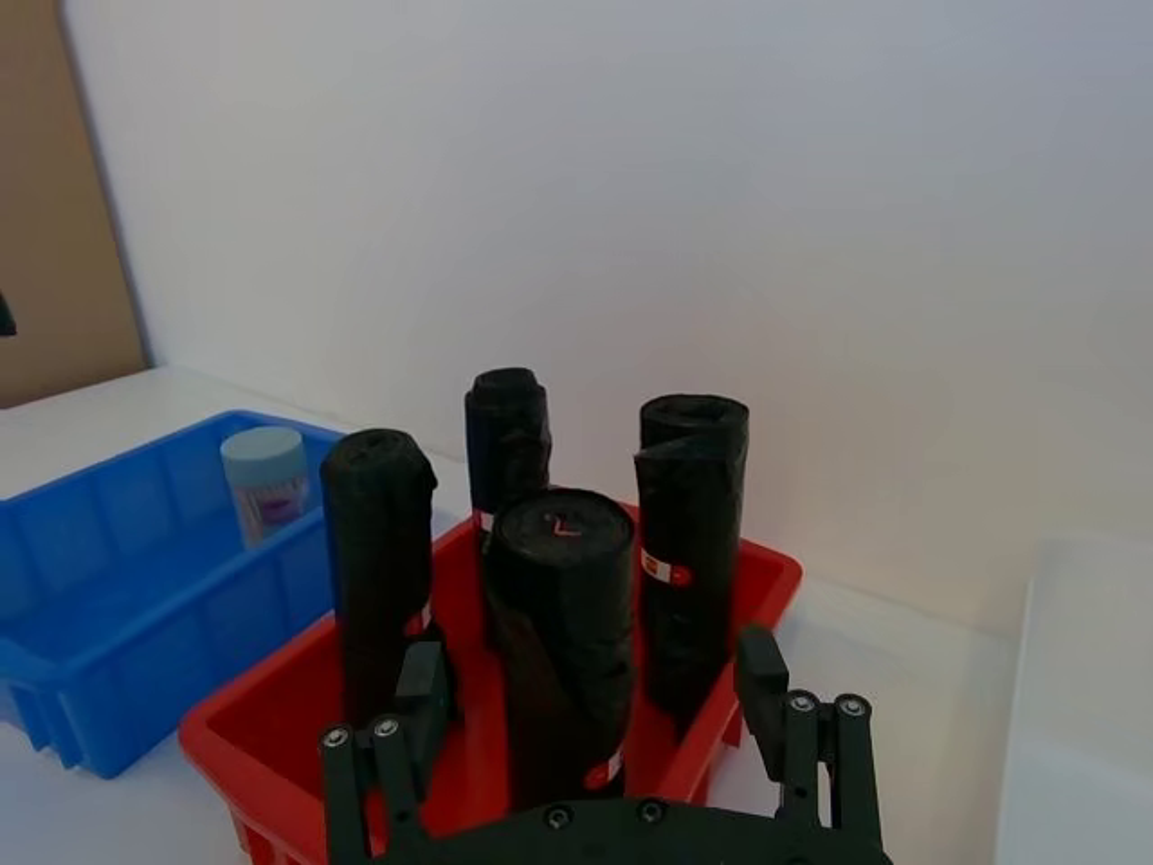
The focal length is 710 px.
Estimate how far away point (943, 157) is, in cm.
35.3
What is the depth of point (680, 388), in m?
0.479
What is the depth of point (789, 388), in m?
0.438
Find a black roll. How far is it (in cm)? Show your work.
Pixel: (562, 541)
Endpoints: (499, 649), (629, 649)
Size in pixels = 629 - 499 = 130 px
True size: about 4.1 cm
Distance from the camera = focal length * true size / size in pixels = 710 * 4.1 / 130 = 22.4 cm
